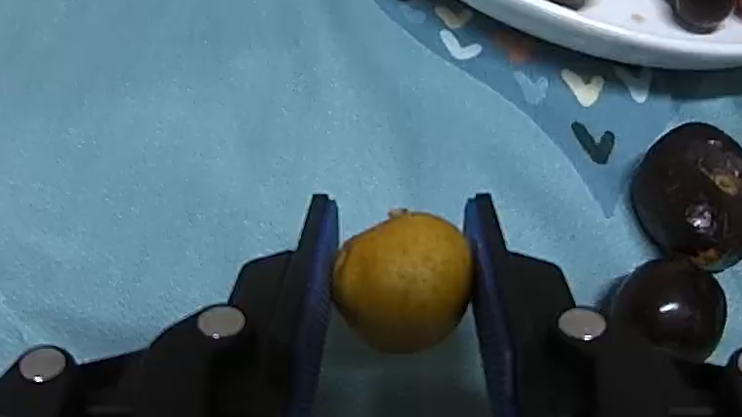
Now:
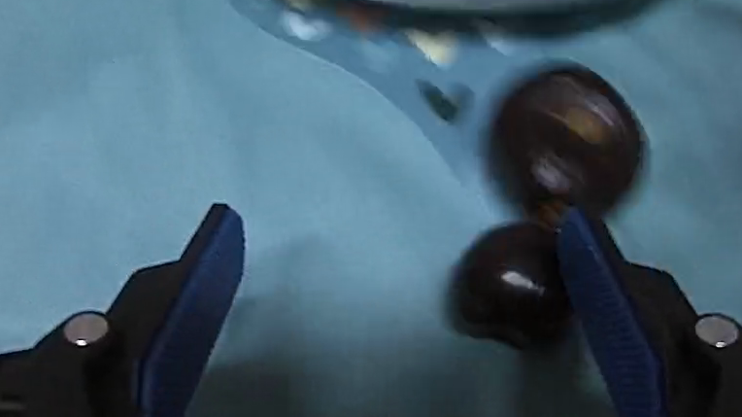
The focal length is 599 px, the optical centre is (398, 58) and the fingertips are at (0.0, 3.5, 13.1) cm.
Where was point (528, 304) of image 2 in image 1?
[684, 338]
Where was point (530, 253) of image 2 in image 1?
[688, 291]
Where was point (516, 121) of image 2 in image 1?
[666, 170]
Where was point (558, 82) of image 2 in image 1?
[705, 139]
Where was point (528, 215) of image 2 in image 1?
[675, 257]
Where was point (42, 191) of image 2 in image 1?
[171, 173]
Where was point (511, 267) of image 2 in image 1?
[671, 303]
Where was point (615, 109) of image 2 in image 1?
out of view
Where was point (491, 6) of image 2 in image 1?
[638, 59]
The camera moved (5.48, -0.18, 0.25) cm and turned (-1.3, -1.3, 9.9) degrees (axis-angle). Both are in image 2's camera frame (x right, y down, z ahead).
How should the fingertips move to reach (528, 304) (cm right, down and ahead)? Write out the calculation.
Same point in image 1: (684, 338)
Lens distortion: too large to triangulate
Depth by eye: about 11.7 cm
Right of the camera: about 2.8 cm
Down from the camera: about 5.2 cm
From the fingertips = (right, down, depth) - fingertips = (2.8, 5.2, 11.7) - (0.0, 3.5, 13.1) = (2.8, 1.7, -1.4) cm
Between the fingers? maybe
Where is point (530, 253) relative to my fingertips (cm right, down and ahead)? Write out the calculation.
Same point in image 1: (688, 291)
Lens distortion: too large to triangulate
Depth by eye: about 12.2 cm
Right of the camera: about 2.9 cm
Down from the camera: about 4.2 cm
From the fingertips = (right, down, depth) - fingertips = (2.9, 4.2, 12.2) - (0.0, 3.5, 13.1) = (2.9, 0.7, -0.9) cm
Between the fingers? maybe
